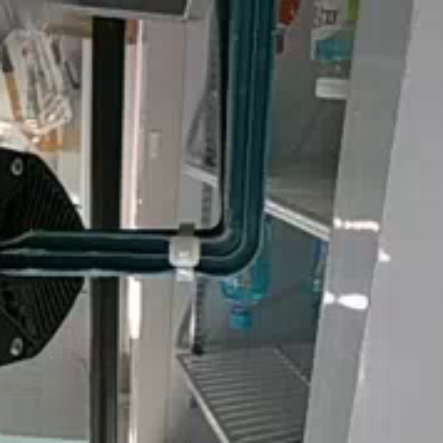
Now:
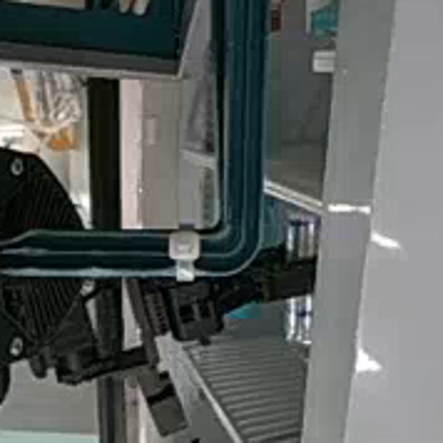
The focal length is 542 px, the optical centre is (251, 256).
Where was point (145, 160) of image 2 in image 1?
[146, 171]
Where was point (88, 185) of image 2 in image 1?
[86, 186]
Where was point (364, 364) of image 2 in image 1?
[366, 379]
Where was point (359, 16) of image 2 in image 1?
[372, 57]
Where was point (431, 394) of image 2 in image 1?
[427, 408]
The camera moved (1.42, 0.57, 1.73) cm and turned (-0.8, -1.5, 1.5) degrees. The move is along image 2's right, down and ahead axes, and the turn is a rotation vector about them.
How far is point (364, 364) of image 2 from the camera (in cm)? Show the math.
Same point in image 1: (366, 379)
Lens distortion: small
With the camera's turn undone = (366, 379) rotated by (0.8, 1.5, -1.5) degrees = (384, 369)
Parallax in x = 384 - 364 = 20 px
Pixels from centre = 384 - 251 = 133 px
Depth = (focal length * move right - pixels from centre * move ahead) / parallax = (542 * 1.42 - 133 * 1.73) / 20 = (769.64 - 230.09) / 20 = 539.55 / 20 = 27.0 cm
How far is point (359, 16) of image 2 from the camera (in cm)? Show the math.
Same point in image 1: (372, 57)
Lens distortion: small
With the camera's turn undone = (372, 57) rotated by (0.8, 1.5, -1.5) degrees = (382, 44)
Parallax in y = 44 - 16 = 28 px
Pixels from centre = 44 - 256 = -212 px
Depth = (focal length * move down - pixels from centre * move ahead) / parallax = (542 * 0.57 - (-212) * 1.73) / 28 = (308.94 - (-366.76)) / 28 = 675.7 / 28 = 24.1 cm
